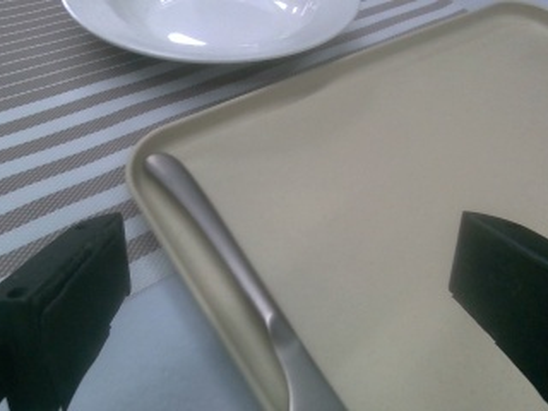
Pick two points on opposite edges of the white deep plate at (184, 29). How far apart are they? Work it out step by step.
Actual size ≈ 15.1 cm
Opposite edges: (91, 31), (339, 31)
Apparent size = 339 − 91 = 248 px
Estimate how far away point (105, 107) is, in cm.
22.8
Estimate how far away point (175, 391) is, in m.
0.139
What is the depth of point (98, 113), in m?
0.223
